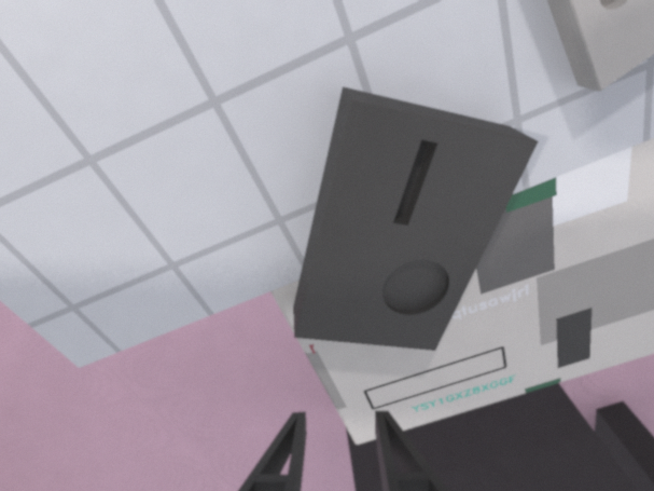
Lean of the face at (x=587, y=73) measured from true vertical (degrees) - 0°
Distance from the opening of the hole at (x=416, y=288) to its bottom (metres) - 0.004 m
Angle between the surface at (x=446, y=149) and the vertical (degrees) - 90°
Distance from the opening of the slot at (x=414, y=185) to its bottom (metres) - 0.007 m
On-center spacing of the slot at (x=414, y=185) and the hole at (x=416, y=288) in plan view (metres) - 0.050 m
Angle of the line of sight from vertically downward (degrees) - 31°
